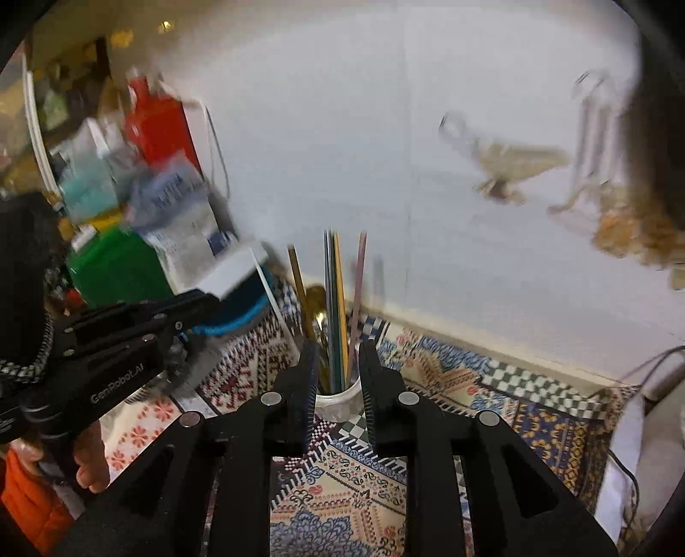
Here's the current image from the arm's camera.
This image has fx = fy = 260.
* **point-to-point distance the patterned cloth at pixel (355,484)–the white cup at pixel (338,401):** 12.6 cm
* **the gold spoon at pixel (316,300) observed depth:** 31.2 cm
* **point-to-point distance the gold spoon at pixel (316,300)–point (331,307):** 2.0 cm
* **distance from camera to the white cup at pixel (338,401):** 26.3 cm
